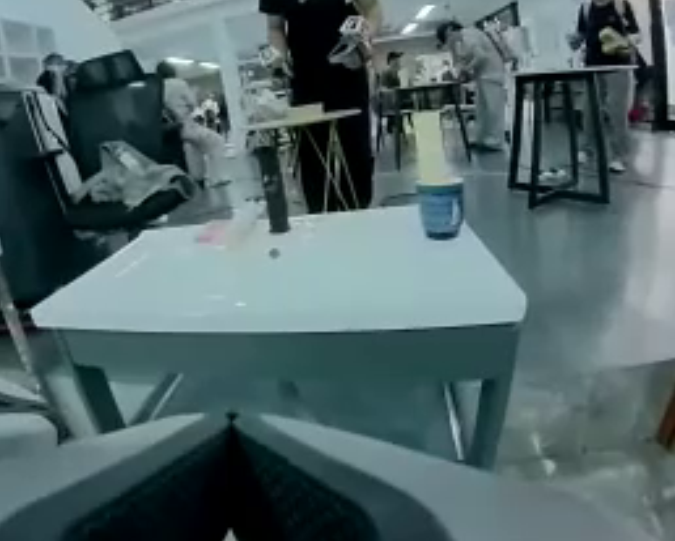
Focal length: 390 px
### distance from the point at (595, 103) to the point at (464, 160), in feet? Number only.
5.4

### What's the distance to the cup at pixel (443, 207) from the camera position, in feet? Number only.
2.1

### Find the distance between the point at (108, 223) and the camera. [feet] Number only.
4.6

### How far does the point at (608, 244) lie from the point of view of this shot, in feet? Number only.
5.7

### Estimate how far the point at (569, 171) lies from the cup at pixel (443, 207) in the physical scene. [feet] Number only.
8.7

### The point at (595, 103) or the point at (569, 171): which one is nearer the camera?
point at (595, 103)

